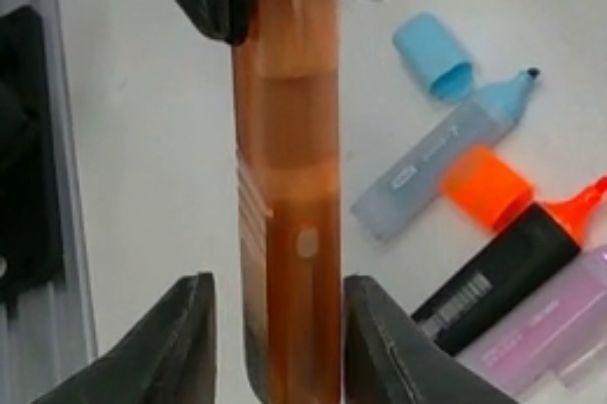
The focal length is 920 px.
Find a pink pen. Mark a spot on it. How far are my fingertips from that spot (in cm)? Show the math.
Where the fingertips would meet: at (275, 251), depth ≈ 14.9 cm
Pink pen: at (575, 311), depth ≈ 33.8 cm
Forward = object depth - fingertip depth = 33.8 - 14.9 = 18.9 cm
Right of the fingertips ≈ 10.9 cm
Down from the fingertips ≈ 4.5 cm
Distance = √(forward² + right² + down²) = √(18.9² + 10.9² + 4.5²) = 22.3 cm
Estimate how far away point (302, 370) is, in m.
0.13
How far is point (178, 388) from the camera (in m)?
0.09
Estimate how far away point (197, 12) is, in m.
0.10
